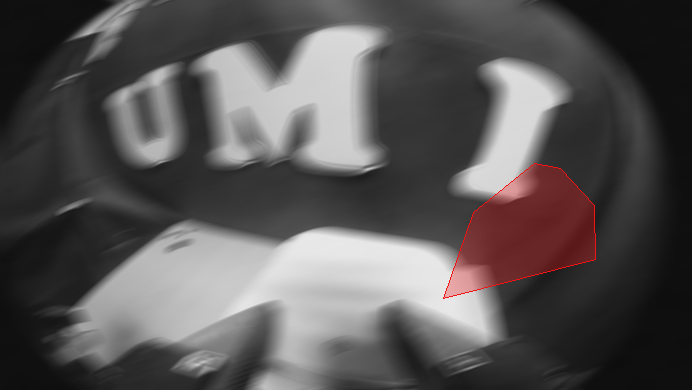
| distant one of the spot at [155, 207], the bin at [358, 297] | the spot at [155, 207] |
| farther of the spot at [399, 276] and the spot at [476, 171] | the spot at [476, 171] |
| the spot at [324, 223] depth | 52.7 cm |
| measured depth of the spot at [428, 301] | 17.5 cm |
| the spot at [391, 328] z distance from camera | 12.5 cm |
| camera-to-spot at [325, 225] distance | 53.3 cm |
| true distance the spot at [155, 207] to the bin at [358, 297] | 87.6 cm |
